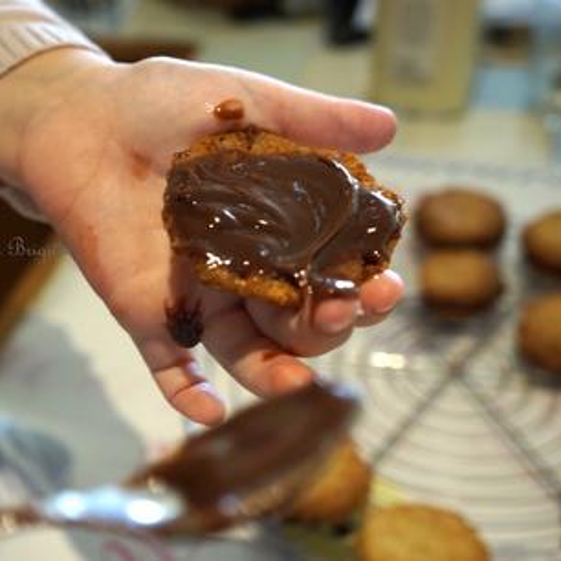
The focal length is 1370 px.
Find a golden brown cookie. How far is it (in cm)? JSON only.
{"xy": [279, 217], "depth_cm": 35.9}
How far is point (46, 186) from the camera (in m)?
0.381
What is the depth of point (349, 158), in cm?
38.0
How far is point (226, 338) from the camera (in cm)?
35.5
